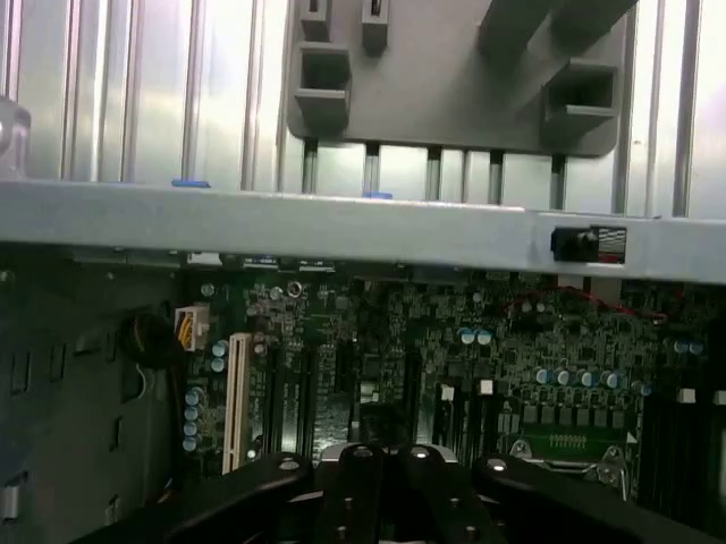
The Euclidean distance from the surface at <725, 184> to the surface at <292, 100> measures 28.0 cm.
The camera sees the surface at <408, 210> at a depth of 11.6 cm.
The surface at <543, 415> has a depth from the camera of 26.0 cm.
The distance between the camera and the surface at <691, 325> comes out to 26.3 cm.
